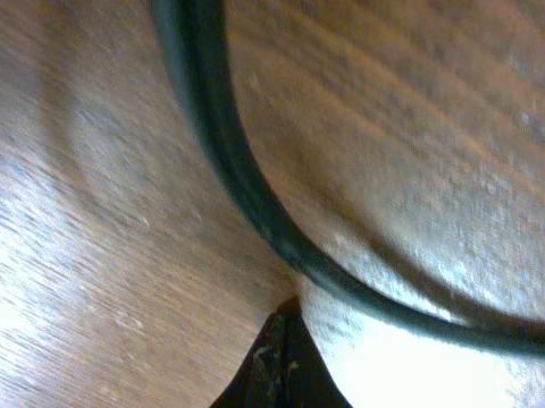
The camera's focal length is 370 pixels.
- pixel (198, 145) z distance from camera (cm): 7.8
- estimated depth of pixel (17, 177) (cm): 8.9
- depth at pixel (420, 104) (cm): 6.7
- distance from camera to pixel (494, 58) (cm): 6.2
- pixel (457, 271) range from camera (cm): 8.3
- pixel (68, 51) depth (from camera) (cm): 7.3
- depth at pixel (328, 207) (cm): 8.0
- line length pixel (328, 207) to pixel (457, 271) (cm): 3.4
